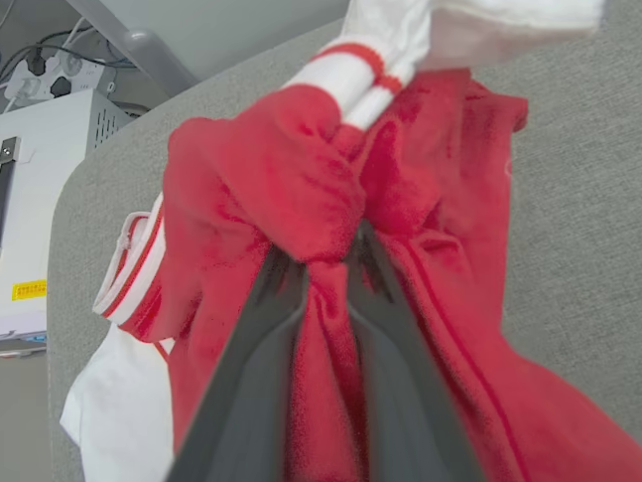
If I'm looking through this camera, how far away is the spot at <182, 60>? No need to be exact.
roughly 604 mm
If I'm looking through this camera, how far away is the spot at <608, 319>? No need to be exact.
roughly 223 mm
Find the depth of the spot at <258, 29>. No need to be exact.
roughly 583 mm
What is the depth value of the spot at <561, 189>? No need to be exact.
roughly 243 mm
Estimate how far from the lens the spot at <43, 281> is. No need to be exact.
roughly 581 mm
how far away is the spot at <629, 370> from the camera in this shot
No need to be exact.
roughly 216 mm
